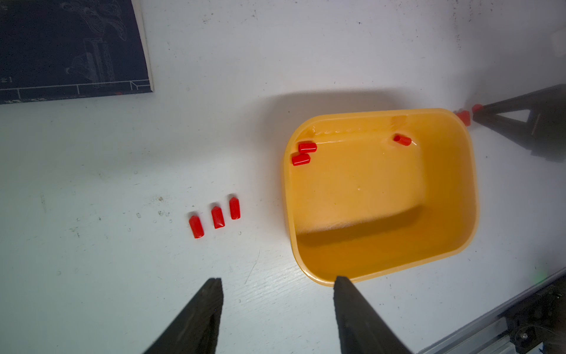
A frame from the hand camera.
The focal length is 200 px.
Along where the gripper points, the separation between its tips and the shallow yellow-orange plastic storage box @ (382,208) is 173 millimeters.
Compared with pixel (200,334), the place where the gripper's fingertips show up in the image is higher.
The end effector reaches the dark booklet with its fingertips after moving 208 millimeters to the left, 104 millimeters up and 170 millimeters forward.
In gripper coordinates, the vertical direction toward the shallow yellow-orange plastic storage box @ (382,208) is down.
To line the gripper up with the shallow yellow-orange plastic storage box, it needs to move 148 millimeters to the right.
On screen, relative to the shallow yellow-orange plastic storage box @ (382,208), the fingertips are lower.
